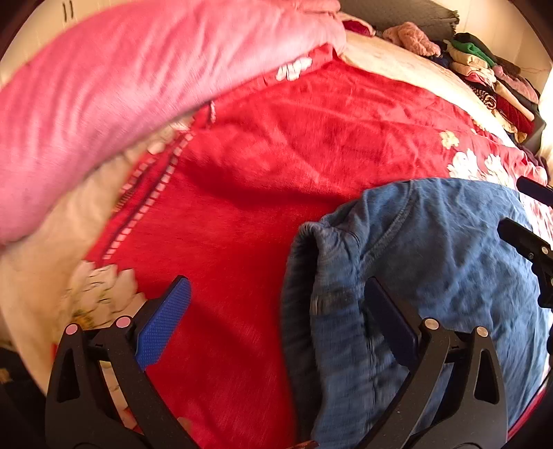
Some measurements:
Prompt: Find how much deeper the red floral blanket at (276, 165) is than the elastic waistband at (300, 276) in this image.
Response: Approximately 5.4 centimeters.

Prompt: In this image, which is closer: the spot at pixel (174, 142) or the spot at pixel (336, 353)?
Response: The spot at pixel (336, 353).

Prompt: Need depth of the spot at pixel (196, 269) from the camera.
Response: Somewhere near 13.5 centimeters.

